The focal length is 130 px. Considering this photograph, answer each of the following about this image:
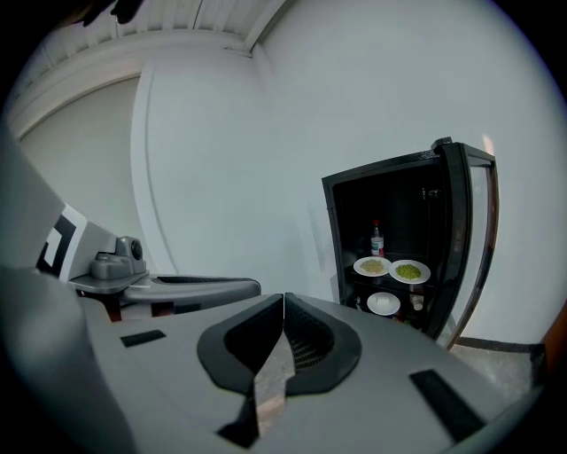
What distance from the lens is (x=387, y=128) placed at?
1.454 feet

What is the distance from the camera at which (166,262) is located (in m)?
0.582

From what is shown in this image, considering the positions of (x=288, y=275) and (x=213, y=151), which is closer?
(x=213, y=151)

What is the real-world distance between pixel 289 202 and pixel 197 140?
756 mm

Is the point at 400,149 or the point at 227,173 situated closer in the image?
the point at 400,149

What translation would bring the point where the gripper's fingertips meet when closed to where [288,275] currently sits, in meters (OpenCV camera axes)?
(0.040, 0.323, 0.923)

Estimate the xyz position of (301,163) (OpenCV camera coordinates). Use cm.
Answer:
(12.4, -45.8, 89.2)

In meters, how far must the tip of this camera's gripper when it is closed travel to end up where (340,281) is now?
0.491

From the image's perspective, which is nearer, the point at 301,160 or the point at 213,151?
the point at 213,151

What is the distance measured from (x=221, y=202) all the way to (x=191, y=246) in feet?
0.991

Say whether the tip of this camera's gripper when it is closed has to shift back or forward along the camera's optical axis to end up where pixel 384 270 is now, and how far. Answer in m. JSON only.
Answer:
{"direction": "forward", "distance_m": 0.315}

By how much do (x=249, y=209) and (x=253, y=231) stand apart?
0.485 feet

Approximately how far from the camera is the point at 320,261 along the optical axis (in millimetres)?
1013

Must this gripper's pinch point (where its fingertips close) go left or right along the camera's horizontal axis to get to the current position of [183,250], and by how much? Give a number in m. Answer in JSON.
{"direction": "left", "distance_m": 0.550}

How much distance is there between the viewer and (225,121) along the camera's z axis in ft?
2.370

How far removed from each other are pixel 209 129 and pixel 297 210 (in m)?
0.845

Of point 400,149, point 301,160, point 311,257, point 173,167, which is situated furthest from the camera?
point 311,257

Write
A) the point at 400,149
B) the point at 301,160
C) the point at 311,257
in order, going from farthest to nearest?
the point at 311,257 → the point at 301,160 → the point at 400,149

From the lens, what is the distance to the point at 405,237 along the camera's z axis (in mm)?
503

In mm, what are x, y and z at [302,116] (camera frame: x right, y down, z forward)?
(125, -763, 756)

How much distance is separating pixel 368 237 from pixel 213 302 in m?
0.717

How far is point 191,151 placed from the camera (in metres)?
0.632

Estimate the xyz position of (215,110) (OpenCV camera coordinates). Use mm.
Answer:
(-466, -801, 676)

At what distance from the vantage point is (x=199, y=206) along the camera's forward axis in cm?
68.0

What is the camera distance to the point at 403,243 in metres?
0.514

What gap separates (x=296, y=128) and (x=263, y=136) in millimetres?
249

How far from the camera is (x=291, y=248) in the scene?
3.407 ft
